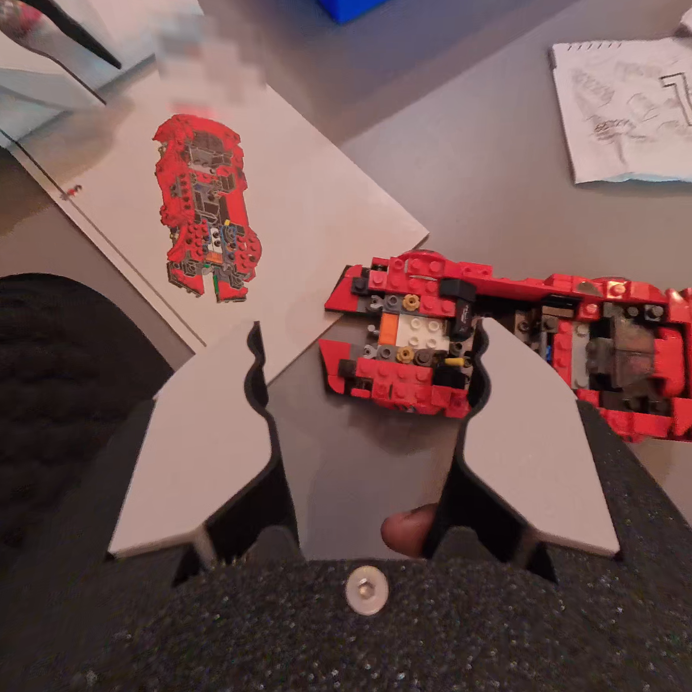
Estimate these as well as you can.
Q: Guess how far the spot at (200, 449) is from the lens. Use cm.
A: 8
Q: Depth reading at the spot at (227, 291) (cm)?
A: 18
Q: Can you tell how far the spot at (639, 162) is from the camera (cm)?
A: 18
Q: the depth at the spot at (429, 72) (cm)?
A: 20
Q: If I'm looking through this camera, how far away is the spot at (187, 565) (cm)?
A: 6
